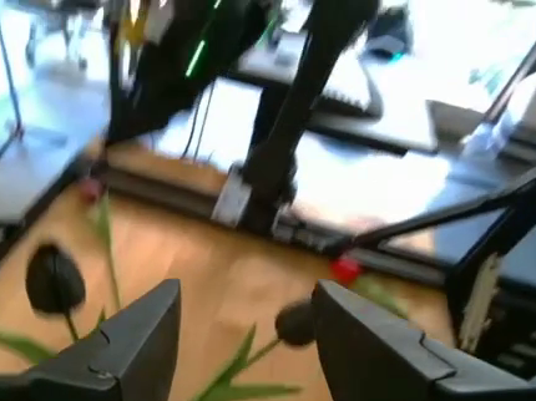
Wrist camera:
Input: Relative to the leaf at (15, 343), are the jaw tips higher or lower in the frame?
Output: higher
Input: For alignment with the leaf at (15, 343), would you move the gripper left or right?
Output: left
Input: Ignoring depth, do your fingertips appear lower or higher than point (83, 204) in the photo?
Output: lower
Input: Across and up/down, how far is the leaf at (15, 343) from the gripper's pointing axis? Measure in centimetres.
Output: 14.0 to the left; 10.7 down
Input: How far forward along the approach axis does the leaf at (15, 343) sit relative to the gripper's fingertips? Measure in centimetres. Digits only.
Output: 12.7
